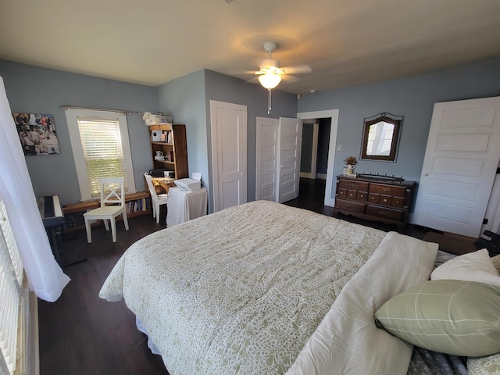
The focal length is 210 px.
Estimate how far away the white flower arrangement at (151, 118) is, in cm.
360.5
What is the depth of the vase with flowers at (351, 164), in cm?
418.8
